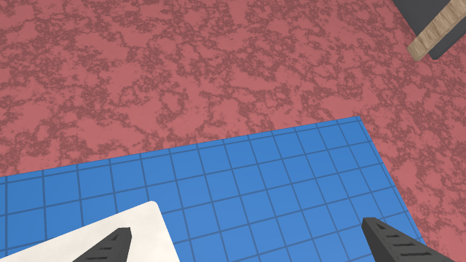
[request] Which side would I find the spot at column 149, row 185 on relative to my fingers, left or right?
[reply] Left
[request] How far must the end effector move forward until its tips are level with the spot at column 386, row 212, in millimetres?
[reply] 280 millimetres
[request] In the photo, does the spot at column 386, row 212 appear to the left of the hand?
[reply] No
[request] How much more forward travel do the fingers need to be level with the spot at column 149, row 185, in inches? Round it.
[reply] 11 inches
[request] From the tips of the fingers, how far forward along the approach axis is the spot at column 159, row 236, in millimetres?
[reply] 213 millimetres
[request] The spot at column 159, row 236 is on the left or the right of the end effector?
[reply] Left
